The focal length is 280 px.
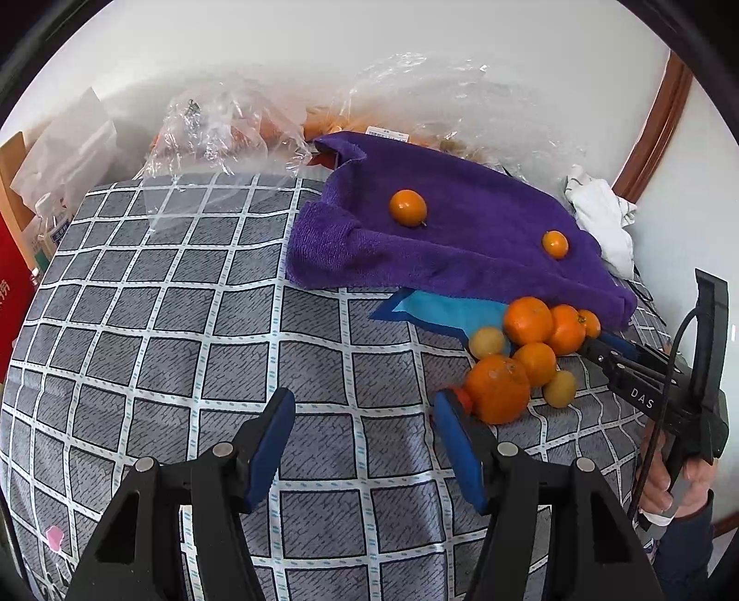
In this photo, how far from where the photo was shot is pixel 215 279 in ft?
0.559

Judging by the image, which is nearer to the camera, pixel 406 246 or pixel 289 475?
pixel 289 475

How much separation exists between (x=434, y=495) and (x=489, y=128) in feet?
1.574

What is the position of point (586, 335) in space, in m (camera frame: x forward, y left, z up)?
(0.186, -0.187, -0.012)

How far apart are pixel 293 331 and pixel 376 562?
12.9 cm

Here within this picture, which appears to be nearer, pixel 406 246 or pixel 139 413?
pixel 139 413

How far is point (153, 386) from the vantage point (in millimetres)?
120

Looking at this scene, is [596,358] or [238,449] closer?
[238,449]

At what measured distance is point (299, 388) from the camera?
0.456 feet

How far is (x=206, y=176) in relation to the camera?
0.218m

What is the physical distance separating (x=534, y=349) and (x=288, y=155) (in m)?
0.264

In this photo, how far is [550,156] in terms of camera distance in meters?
0.356

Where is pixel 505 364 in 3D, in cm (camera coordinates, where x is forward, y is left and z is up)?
(14.6, -7.9, -2.4)

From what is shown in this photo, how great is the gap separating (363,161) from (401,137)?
143 mm

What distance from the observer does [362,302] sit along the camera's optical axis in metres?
0.184

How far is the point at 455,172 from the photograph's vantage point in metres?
0.310

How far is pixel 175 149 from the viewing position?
0.199 metres

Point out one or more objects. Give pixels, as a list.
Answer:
- plain white wall (324, 60)
